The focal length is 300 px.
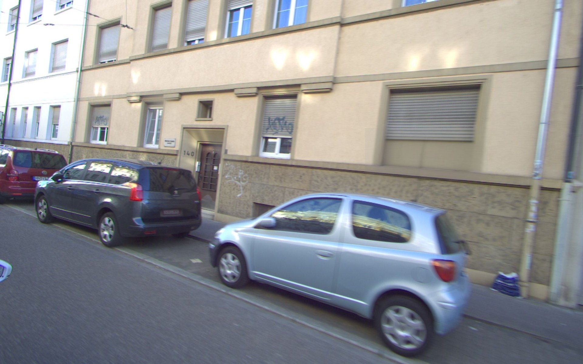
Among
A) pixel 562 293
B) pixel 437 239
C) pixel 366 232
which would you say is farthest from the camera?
pixel 562 293

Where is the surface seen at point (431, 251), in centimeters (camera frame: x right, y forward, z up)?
(137, 297, -59)

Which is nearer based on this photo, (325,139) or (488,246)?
(488,246)

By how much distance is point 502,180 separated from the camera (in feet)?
18.2

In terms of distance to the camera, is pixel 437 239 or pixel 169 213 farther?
pixel 169 213

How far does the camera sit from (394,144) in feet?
23.5

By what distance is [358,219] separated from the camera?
363 cm

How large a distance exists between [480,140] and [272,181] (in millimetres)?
4924

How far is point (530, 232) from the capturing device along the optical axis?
5.29 meters

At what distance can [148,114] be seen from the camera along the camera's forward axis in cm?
1190

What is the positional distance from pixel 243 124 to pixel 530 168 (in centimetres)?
695

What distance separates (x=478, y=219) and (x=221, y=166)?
6911mm

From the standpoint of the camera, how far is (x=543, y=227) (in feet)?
17.3

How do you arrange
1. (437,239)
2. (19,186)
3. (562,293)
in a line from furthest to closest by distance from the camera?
(19,186) → (562,293) → (437,239)

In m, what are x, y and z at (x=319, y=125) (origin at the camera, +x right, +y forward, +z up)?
(0.69, 7.65, 1.60)

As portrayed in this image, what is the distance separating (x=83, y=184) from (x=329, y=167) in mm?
5322

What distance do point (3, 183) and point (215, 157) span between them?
19.5 feet

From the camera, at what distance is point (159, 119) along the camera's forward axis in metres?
11.5

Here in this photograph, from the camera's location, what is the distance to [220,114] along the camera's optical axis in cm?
947

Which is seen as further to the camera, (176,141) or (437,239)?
(176,141)

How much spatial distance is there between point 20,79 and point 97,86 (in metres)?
9.19

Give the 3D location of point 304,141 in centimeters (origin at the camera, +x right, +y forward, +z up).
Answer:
(32, 786, 122)

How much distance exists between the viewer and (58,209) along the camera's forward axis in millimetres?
6449
